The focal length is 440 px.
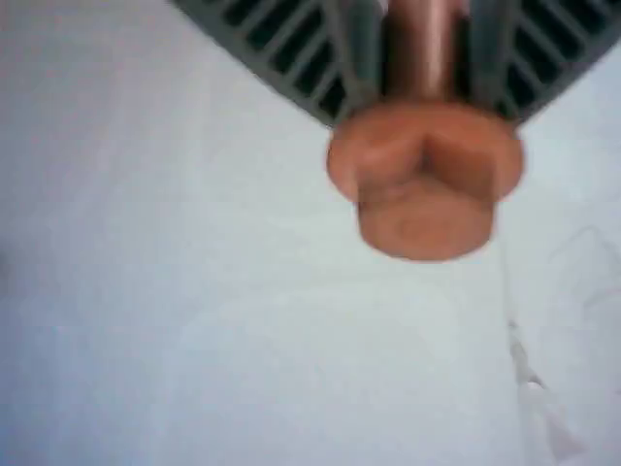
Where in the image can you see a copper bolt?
(426, 179)

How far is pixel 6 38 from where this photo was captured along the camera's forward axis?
0.547 feet

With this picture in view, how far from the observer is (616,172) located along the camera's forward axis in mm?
193

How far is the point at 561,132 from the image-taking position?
185mm
